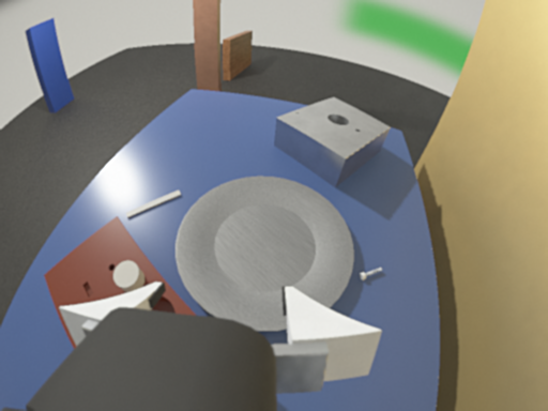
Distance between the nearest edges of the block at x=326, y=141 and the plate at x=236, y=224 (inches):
2
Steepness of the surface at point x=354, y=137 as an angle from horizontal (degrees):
0
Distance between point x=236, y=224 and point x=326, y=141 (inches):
8
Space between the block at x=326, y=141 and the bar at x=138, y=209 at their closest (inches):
8
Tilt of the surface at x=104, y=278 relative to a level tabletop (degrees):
0
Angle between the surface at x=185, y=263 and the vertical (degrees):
79
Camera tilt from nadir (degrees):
41
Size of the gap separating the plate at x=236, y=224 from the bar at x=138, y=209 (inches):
2
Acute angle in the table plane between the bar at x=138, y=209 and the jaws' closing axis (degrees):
33
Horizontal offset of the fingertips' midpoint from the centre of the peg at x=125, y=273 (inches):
4
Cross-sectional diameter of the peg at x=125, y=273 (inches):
1
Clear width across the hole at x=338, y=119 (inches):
2
